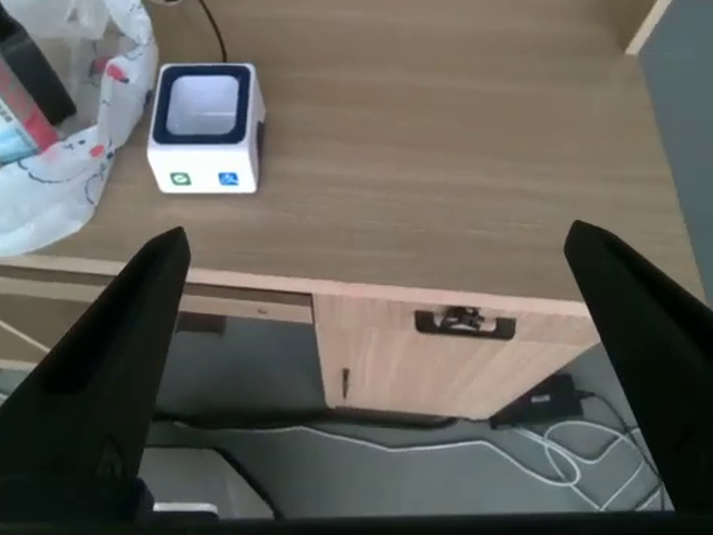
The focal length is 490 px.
<question>I'd like the distance from the camera to the spot at (199, 167). Use mm.</question>
<answer>Depth: 444 mm.</answer>
<question>I'd like the distance from the camera to the spot at (695, 27). Use mm.</question>
<answer>Depth: 1889 mm.</answer>
<question>I'd like the distance from the camera to the spot at (692, 97). Use mm.</question>
<answer>Depth: 1696 mm.</answer>
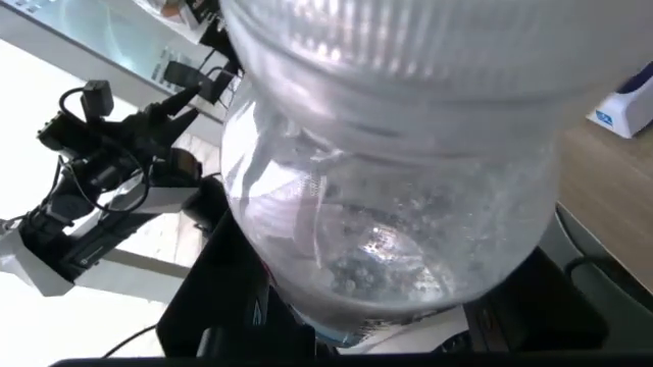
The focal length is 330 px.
<question>I'd like the distance from the camera to the spot at (160, 118). Use mm.</question>
<answer>Depth: 522 mm.</answer>
<question>I'd like the distance from the camera to the spot at (89, 231). Use mm.</question>
<answer>Depth: 545 mm.</answer>
<question>I'd like the distance from the camera to the spot at (629, 122). Use mm.</question>
<answer>Depth: 307 mm.</answer>
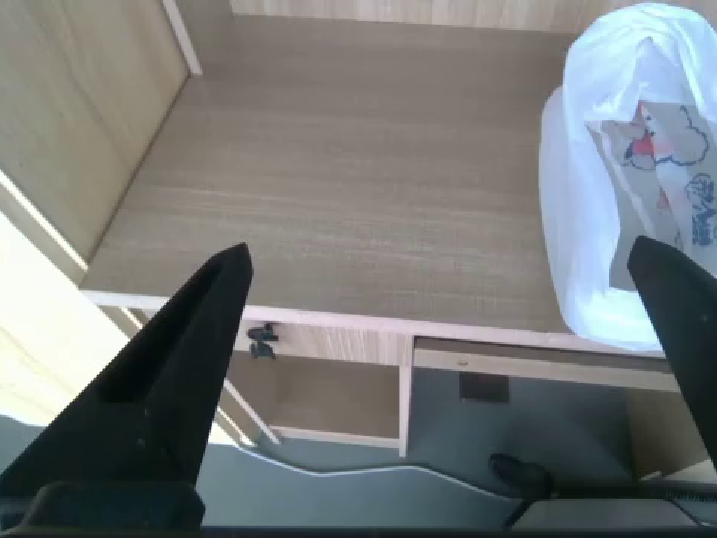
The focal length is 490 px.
<question>I'd like the distance from the camera to the spot at (69, 259). Use mm.</question>
<answer>Depth: 462 mm.</answer>
<question>I'd like the distance from the camera to the spot at (417, 175). Use mm.</question>
<answer>Depth: 524 mm.</answer>
<question>I'd like the distance from the camera to the spot at (69, 289). Use mm.</question>
<answer>Depth: 481 mm.</answer>
